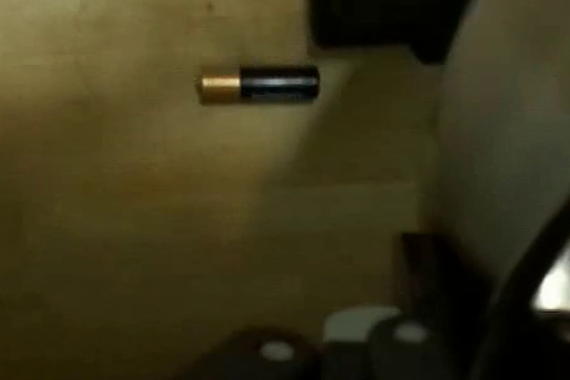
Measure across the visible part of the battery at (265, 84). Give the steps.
Physical size ≈ 5.2 cm
Edges: (195, 86), (320, 84)
Size in the image = √((320 − 195)² + (86 − 84)²) = 125 px
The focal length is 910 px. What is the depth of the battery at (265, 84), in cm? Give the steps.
Depth = focal length × physical size ÷ size in the image = 910 × 5.2 ÷ 125 = 37.9 cm
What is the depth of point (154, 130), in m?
0.397
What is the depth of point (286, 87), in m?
0.383
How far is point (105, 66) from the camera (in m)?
0.380
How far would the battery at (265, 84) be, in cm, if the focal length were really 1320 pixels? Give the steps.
Depth = focal length × physical size ÷ size in the image = 1320 × 5.2 ÷ 125 = 54.9 cm
